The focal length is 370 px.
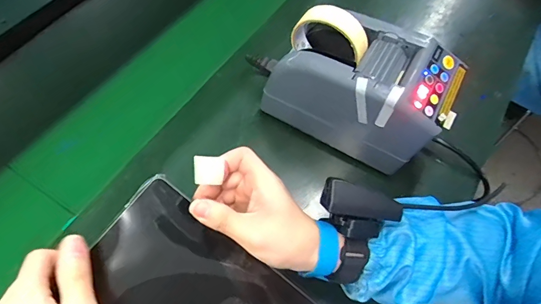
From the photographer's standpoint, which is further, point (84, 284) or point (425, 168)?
point (425, 168)

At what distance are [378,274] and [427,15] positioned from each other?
1.597 ft

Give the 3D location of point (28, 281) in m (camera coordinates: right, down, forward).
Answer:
(-0.166, 0.089, 0.260)

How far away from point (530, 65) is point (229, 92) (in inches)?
26.40

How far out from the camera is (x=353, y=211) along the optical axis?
0.333m

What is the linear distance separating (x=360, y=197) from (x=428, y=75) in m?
0.159

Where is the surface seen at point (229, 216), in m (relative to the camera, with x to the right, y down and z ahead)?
(-0.034, 0.054, 0.316)

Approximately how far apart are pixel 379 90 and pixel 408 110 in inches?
1.41

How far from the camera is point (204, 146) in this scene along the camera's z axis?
521mm

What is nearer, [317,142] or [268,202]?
[268,202]

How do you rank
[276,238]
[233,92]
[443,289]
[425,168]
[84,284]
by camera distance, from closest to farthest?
1. [84,284]
2. [276,238]
3. [443,289]
4. [425,168]
5. [233,92]

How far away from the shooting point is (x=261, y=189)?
315 mm

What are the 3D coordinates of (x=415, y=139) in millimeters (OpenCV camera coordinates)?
(154, -13, 394)

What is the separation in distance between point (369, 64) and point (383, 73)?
0.017 metres

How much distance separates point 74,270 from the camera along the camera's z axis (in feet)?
0.879

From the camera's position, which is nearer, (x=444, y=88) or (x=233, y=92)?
(x=444, y=88)

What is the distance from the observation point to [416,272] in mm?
349

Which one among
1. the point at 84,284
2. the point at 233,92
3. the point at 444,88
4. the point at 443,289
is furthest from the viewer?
the point at 233,92

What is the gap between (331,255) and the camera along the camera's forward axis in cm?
33.6

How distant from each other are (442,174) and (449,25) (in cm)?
28.8

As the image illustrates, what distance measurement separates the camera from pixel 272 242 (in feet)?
1.017

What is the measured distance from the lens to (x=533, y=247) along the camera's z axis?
328 millimetres

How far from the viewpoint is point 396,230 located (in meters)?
0.343
